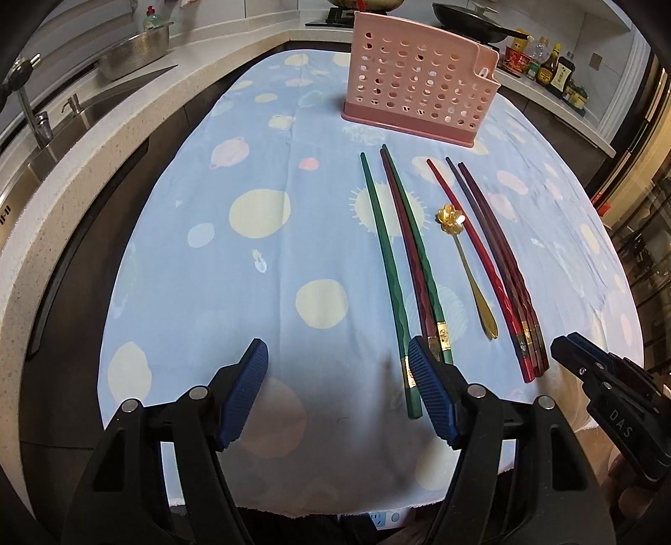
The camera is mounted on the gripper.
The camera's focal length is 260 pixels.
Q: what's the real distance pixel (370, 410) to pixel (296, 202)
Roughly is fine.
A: 16 centimeters
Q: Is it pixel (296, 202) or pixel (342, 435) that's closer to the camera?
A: pixel (342, 435)
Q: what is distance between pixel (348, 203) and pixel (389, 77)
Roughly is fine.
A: 17 centimeters
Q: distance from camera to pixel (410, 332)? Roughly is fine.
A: 16 centimeters
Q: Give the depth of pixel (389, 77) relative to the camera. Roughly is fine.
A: 23 centimeters
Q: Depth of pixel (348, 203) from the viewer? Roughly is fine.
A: 21 centimeters
